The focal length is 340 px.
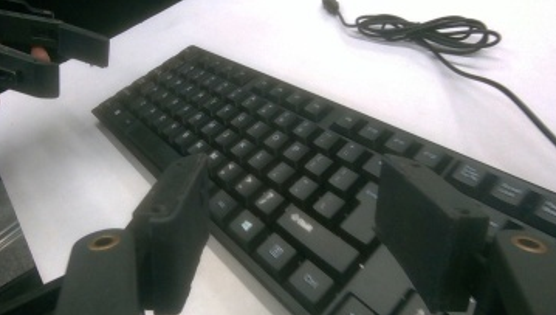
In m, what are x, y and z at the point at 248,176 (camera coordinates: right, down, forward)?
(-0.019, 0.012, 0.211)

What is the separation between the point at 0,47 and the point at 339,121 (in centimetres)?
21.3

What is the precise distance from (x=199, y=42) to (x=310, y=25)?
136 mm

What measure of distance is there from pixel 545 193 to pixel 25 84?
29.1 centimetres

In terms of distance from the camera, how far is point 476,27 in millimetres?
285

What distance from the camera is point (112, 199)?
0.249 meters

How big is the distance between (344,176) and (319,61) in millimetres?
167

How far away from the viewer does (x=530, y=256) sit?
0.200 feet

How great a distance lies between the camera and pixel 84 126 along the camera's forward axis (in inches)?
12.84

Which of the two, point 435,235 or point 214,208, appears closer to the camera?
point 435,235

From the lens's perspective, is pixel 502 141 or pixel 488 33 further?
pixel 488 33

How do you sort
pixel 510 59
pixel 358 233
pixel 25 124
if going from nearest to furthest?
pixel 358 233, pixel 510 59, pixel 25 124

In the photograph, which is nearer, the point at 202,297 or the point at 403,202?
the point at 403,202

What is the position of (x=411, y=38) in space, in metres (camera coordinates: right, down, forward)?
(0.122, -0.110, 0.314)

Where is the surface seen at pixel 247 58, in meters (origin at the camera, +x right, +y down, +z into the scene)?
(-0.034, -0.106, 0.359)

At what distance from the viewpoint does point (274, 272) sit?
167mm

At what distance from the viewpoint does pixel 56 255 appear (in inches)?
8.74

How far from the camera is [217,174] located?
0.219m

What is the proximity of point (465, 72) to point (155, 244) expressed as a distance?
258 millimetres

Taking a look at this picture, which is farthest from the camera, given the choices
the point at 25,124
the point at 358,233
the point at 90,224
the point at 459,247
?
the point at 25,124

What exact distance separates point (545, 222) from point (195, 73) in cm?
27.6

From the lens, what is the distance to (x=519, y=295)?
5.4cm

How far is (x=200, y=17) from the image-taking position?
46.0cm
